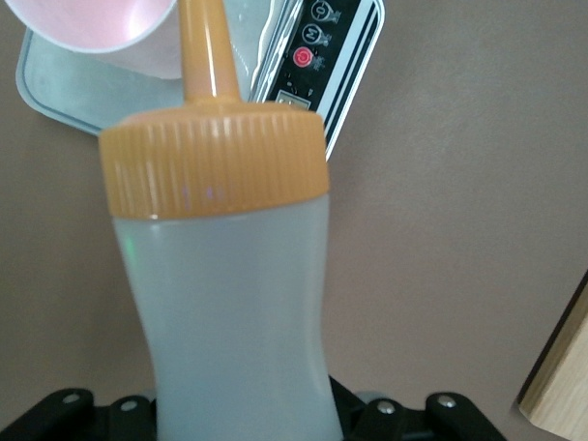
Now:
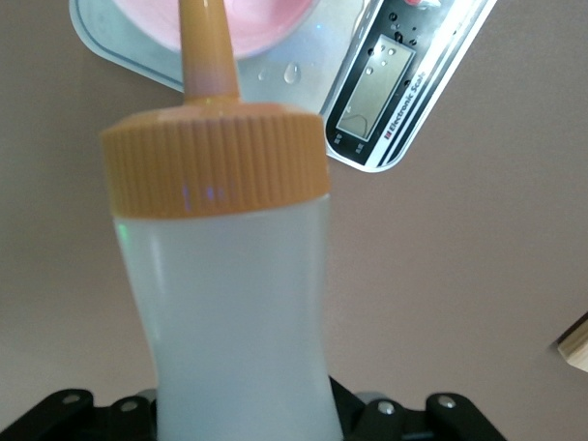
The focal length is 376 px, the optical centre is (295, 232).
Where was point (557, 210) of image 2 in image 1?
[474, 247]
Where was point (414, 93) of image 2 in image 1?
hidden
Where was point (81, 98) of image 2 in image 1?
[25, 161]
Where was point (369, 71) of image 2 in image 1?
hidden
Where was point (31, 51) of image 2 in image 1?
out of view
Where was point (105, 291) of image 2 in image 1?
[22, 369]
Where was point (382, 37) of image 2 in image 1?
[281, 92]
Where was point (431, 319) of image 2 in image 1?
[377, 382]
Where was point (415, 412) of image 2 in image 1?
on the gripper
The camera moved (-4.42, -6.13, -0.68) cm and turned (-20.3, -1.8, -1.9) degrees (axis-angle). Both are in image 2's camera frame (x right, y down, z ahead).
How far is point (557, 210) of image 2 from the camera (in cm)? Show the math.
In image 1: (474, 247)
Lens distortion: small
With the camera's turn undone = (474, 247) rotated by (20.3, 1.8, 1.9) degrees = (500, 116)
Disparity in y = 116 - 210 = -94 px
Pixels from centre = 116 - 232 = -116 px
Depth = (focal length · move down - pixels from centre · move ahead) / disparity = (376 · (-6.13) - (-116) · (-0.68)) / (-94) = (-2304.88 - 78.88) / (-94) = -2383.76 / (-94) = 25.4 cm
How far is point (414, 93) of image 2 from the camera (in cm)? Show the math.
In image 1: hidden, so can't triangulate
Depth ≈ 21.0 cm
